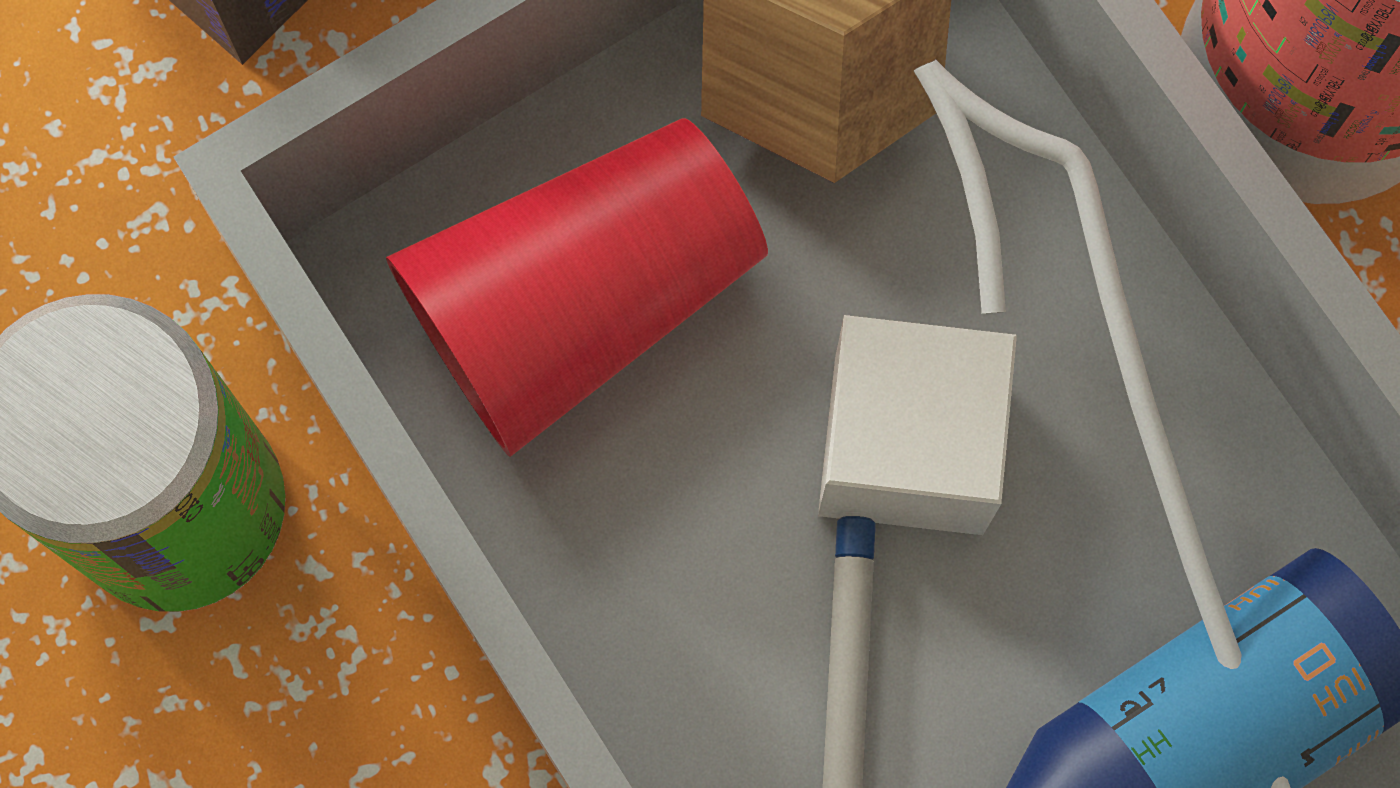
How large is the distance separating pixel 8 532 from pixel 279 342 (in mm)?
99

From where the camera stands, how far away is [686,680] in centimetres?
76.6

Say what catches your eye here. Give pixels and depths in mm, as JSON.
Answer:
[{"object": "cube", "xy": [918, 425], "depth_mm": 734}, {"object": "cup", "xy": [579, 276], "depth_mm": 730}]

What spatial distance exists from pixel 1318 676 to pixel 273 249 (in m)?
0.313

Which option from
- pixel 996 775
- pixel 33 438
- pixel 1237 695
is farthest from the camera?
pixel 996 775

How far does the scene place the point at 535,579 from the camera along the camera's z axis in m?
0.773

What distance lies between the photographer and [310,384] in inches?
31.12

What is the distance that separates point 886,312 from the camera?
79.3 centimetres

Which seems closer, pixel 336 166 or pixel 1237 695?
pixel 1237 695

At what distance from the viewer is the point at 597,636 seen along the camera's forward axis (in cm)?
76.9

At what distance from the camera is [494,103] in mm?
798

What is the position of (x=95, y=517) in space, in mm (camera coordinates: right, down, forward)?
(-154, 31, 656)

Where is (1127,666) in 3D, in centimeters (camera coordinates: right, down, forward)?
(12.7, 8.1, 76.7)

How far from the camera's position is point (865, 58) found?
0.740 m

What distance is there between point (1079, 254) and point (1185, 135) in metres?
0.071

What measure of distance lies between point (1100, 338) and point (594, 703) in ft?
0.624

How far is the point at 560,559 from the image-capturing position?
0.775 m

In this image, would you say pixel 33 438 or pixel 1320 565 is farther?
pixel 1320 565
